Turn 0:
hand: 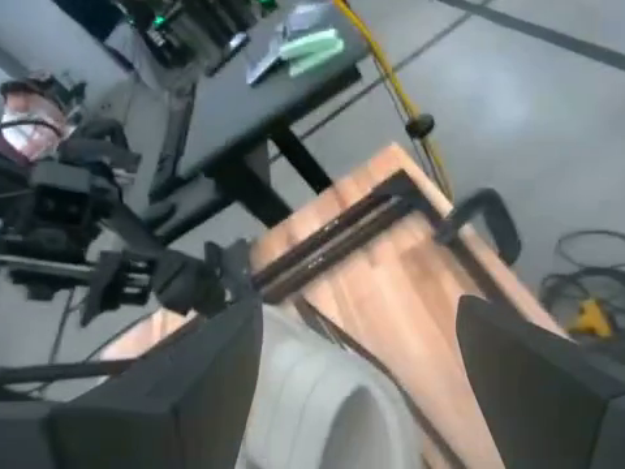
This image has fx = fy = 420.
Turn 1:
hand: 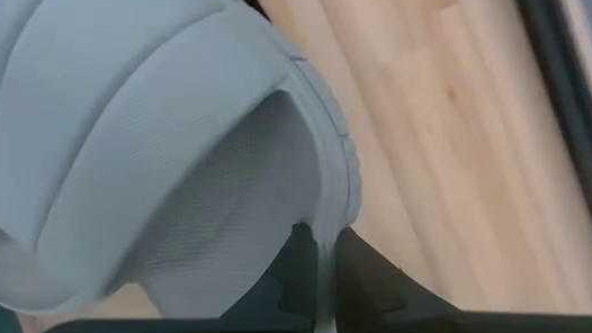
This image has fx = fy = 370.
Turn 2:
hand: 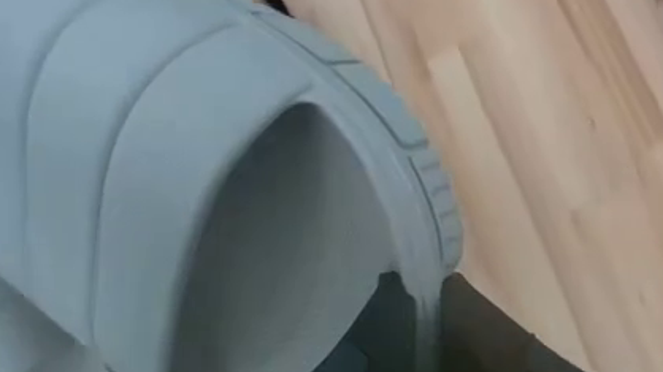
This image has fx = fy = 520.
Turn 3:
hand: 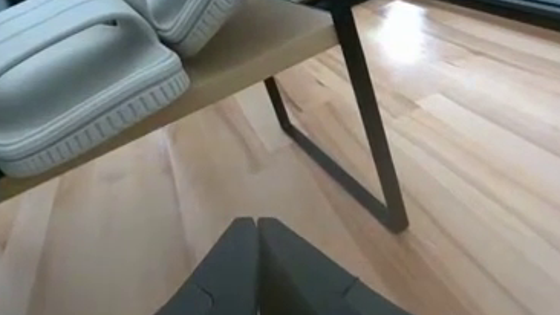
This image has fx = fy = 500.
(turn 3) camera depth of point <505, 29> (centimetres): 53
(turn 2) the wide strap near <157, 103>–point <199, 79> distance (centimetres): 1
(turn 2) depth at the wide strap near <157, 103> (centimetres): 10
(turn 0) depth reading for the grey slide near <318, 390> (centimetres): 27
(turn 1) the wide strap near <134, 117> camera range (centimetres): 11
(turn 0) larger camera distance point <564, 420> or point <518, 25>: point <518, 25>
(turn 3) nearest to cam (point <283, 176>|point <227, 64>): point <227, 64>
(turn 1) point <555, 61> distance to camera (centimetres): 28
